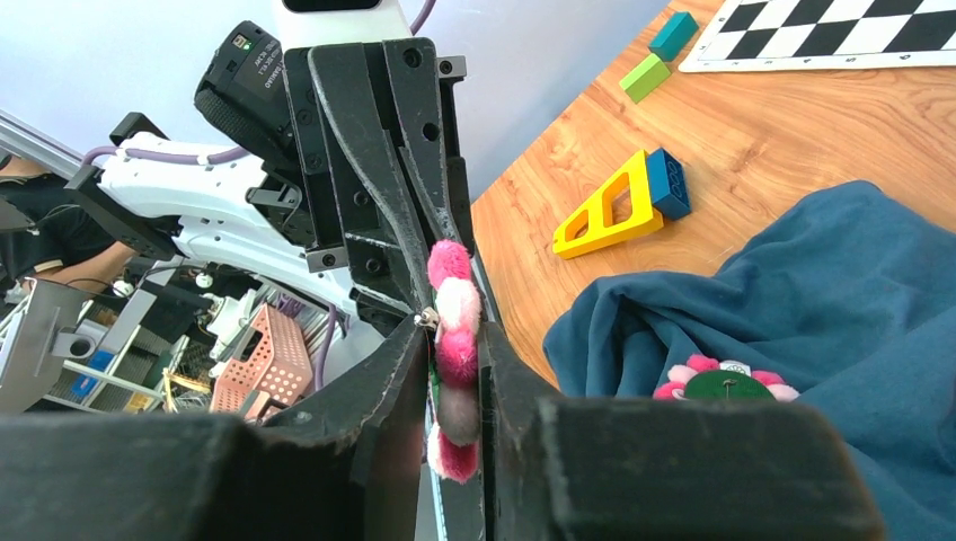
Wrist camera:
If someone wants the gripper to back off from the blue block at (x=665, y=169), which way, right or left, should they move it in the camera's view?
Left

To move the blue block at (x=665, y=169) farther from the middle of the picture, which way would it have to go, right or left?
Right

